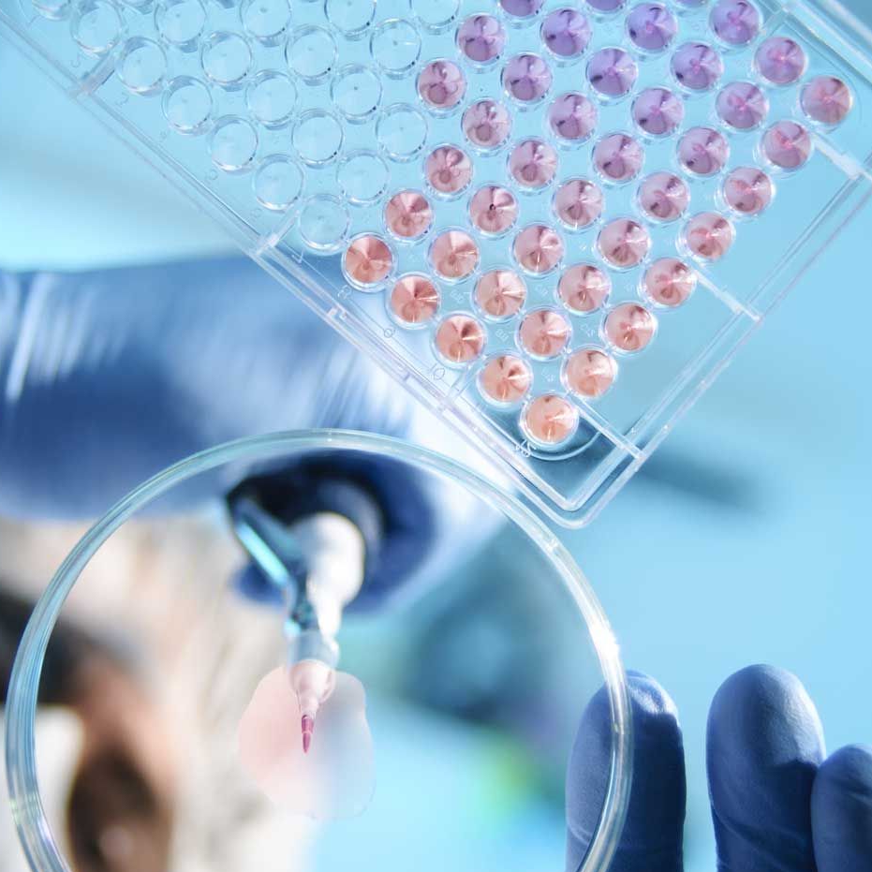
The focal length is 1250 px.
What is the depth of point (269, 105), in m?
0.21
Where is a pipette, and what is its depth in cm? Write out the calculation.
Location: (309, 683)
Opposite edges: (305, 474), (312, 816)
Apparent span = √((312 − 305)² + (816 − 474)²) = 342 px
Actual span ≈ 6.0 cm
Distance = focal length × actual span ÷ apparent span = 1250 × 6.0 ÷ 342 = 21.9 cm
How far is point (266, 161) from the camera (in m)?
0.21
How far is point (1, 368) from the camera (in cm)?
26.7
